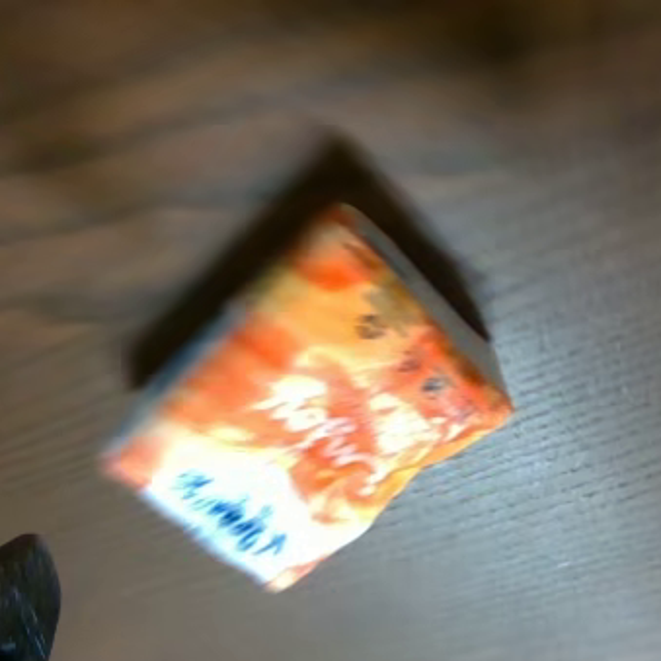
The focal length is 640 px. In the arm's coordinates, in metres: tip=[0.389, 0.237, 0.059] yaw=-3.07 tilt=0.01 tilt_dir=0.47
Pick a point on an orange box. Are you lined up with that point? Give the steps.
Orange box: at (312, 398)
Spot straight below the gripper: (367, 449)
Error right in the picture ~ -0.010 m
Error up in the picture ~ 0.012 m
Picture right, in the arm's axes = (cos(yaw), sin(yaw)) = (cos(-3.07), sin(-3.07)) = (-0.997, -0.072)
Picture up, in the arm's axes = (-sin(yaw), cos(yaw)) = (0.072, -0.997)
Move = error right * picture right + error up * picture up = -0.010 * (-0.997, -0.072) + 0.012 * (0.072, -0.997) = (0.011, -0.011) m
Target = tip + move = (0.389, 0.237) + (0.011, -0.011) = (0.400, 0.226) m
Distance to move = sqrt(0.011**2 + (-0.011)**2) = 0.016 m
Lined up (within 0.02 m)? 0.016 < 0.02, so yes
